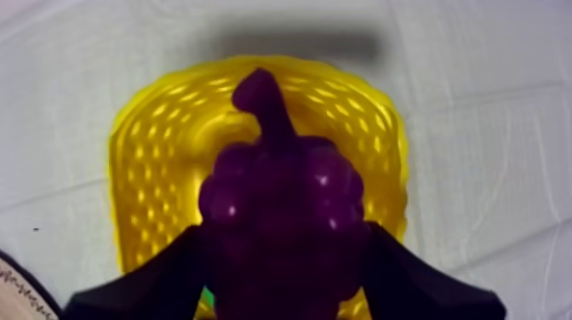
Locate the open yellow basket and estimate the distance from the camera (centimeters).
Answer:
(153, 171), 19.7 centimeters

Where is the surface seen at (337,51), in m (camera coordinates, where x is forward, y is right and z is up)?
(0.273, 0.036, 0.095)

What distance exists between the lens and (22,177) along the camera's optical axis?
0.266 m

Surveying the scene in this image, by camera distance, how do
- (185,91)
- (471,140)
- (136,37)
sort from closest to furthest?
1. (185,91)
2. (136,37)
3. (471,140)

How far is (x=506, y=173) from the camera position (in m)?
0.294

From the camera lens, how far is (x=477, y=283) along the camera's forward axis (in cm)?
30.6

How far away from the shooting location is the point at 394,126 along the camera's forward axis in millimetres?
182

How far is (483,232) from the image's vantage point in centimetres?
29.8

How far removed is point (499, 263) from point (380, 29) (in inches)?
10.90

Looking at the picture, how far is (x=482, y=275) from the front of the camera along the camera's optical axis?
0.304 m

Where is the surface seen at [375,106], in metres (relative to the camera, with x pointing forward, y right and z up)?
(0.180, 0.045, 0.031)

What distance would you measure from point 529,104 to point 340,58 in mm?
217

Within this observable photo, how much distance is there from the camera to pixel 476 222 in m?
0.297

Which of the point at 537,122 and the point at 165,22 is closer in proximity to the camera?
the point at 165,22

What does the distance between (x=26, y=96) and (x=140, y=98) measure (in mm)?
217

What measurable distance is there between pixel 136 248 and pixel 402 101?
242 millimetres

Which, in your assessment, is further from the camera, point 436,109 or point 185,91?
point 436,109

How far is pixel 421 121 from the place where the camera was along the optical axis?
283 mm
